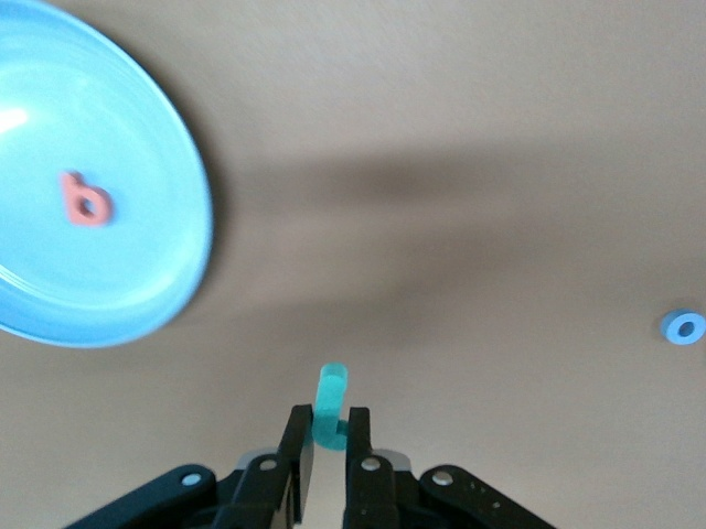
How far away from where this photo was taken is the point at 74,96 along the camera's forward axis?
0.235 m

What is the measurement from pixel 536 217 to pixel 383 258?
97mm

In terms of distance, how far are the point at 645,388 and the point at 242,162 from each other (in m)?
0.316

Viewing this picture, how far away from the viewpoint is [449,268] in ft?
0.896

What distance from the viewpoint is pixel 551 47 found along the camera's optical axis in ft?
0.738

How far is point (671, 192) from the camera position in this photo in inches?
9.90

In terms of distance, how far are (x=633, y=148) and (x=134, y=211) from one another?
0.970 feet

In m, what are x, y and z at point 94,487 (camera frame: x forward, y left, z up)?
(0.352, 0.218, -0.182)

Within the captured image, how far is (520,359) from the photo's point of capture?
0.297m

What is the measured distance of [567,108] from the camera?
236 mm

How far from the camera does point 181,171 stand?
0.240 m

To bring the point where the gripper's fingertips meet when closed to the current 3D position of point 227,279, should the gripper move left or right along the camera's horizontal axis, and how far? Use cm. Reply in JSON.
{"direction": "left", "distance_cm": 7.4}

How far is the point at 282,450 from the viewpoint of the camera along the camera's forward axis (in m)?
0.128

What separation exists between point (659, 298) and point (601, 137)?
11.6 centimetres

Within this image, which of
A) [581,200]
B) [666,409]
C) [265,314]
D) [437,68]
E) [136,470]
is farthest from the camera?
[136,470]

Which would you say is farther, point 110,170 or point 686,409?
point 686,409

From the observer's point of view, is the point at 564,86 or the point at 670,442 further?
the point at 670,442

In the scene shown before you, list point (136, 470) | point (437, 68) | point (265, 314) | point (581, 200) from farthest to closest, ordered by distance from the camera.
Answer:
point (136, 470) > point (265, 314) > point (581, 200) > point (437, 68)

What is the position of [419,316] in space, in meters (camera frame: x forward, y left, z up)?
(0.287, -0.042, -0.032)

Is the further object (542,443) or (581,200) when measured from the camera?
(542,443)

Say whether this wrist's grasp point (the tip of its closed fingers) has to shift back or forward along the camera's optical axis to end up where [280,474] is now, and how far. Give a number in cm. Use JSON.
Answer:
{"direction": "back", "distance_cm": 5.1}

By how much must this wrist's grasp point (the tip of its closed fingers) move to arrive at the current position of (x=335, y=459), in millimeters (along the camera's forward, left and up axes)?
(168, 6, -86)

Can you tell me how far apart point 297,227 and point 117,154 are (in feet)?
0.363

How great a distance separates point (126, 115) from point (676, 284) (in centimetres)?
35.0

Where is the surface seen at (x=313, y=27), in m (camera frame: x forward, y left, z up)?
(0.224, 0.022, 0.128)

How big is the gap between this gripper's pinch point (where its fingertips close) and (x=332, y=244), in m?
0.131

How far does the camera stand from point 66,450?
33.7cm
